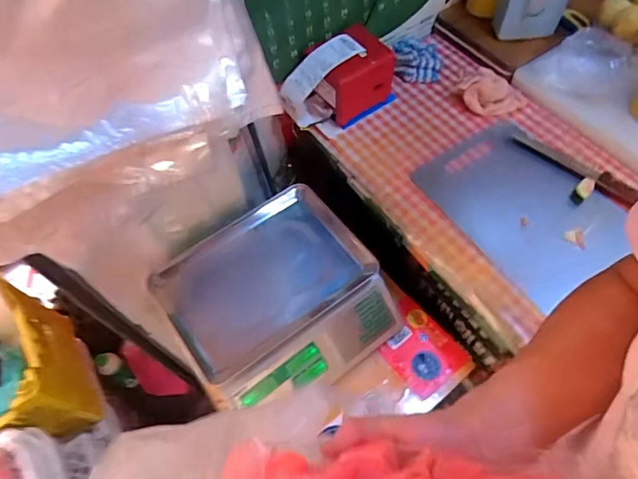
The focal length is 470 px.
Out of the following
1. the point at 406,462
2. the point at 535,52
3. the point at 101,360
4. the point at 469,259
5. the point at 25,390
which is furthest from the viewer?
the point at 101,360

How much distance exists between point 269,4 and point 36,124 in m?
0.493

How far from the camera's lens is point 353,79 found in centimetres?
80.0

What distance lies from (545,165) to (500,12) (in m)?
0.316

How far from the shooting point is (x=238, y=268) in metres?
0.833

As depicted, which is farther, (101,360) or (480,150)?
(101,360)

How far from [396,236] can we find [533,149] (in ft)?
0.966

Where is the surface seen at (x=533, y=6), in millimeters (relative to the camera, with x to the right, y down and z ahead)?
(398, -432, 879)

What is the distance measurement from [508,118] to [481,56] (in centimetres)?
14.5

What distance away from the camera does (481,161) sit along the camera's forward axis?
85.0cm

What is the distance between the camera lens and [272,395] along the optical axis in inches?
29.85

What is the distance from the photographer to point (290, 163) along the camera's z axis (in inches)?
39.94

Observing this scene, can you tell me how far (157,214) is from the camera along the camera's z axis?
756 millimetres

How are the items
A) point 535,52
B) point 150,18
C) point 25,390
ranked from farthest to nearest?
1. point 535,52
2. point 25,390
3. point 150,18

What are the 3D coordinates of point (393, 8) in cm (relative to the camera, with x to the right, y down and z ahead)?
(14.2, -44.3, 90.2)

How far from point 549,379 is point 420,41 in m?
0.807

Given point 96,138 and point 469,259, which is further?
point 469,259

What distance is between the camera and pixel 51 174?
385 millimetres

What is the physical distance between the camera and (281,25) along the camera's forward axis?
79.5cm

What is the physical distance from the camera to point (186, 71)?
1.444 ft

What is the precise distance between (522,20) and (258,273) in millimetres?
693

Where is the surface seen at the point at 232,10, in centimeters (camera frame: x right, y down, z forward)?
(-9.2, -24.3, 49.8)

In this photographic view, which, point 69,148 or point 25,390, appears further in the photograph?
point 25,390
